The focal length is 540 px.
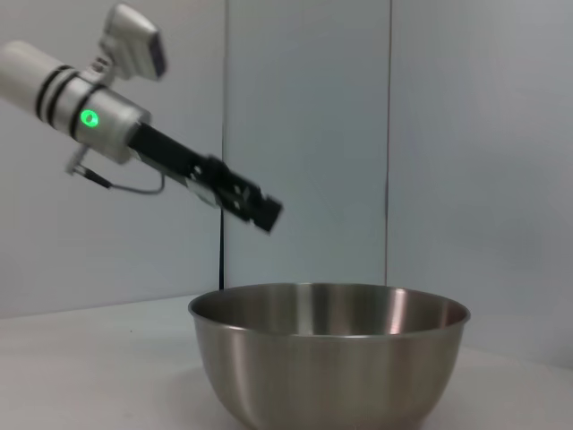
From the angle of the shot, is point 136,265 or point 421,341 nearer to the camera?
point 421,341

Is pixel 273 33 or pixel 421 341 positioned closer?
pixel 421 341

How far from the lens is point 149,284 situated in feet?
3.06

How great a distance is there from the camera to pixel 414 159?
0.72 m

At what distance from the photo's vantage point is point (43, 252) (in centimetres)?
81.9

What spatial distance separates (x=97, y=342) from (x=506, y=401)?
46.4 centimetres

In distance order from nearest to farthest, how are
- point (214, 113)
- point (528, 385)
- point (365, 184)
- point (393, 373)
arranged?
point (393, 373), point (528, 385), point (365, 184), point (214, 113)

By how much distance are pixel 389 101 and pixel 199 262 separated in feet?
1.52

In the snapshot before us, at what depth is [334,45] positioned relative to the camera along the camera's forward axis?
83.5cm

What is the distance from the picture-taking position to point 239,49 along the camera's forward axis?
100.7cm

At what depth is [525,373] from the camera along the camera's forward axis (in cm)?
56.6

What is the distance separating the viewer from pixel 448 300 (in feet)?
1.47

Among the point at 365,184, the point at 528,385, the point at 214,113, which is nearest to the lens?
the point at 528,385

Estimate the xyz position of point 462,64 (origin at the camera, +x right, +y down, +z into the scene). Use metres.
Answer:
(0.209, -0.187, 0.672)

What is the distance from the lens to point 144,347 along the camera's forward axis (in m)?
0.65

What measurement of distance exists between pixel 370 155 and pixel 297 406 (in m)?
0.50

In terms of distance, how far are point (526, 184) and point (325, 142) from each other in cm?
32.6

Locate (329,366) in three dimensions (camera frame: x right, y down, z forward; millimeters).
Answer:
(22, 92, 331)

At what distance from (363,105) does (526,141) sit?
25.3 cm

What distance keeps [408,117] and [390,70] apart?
75mm

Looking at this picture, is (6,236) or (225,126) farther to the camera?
(225,126)

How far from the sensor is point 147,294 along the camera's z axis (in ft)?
3.05

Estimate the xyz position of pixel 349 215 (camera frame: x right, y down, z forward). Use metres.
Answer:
(0.085, -0.001, 0.807)
